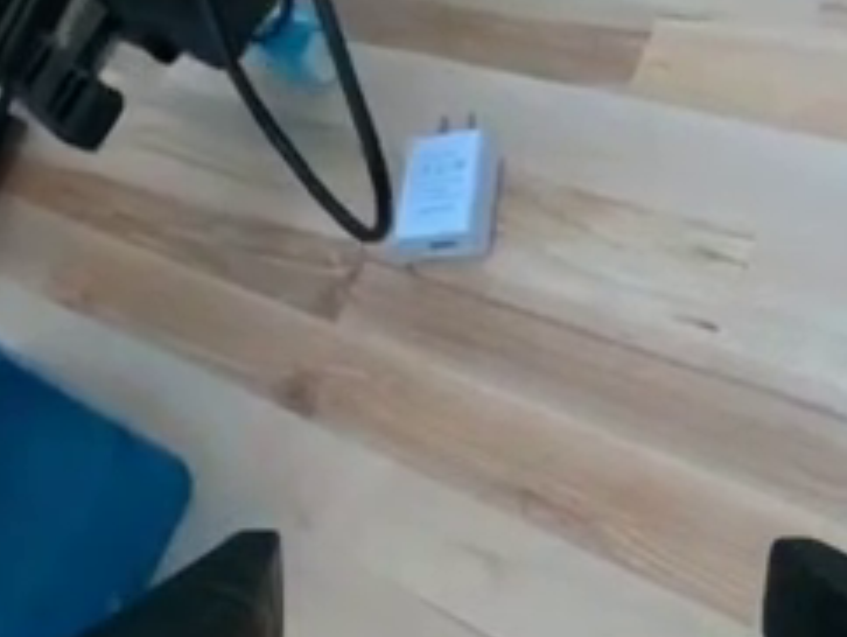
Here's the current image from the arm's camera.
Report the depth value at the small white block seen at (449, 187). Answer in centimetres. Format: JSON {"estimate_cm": 46.9}
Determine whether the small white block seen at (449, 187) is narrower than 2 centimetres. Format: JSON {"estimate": false}
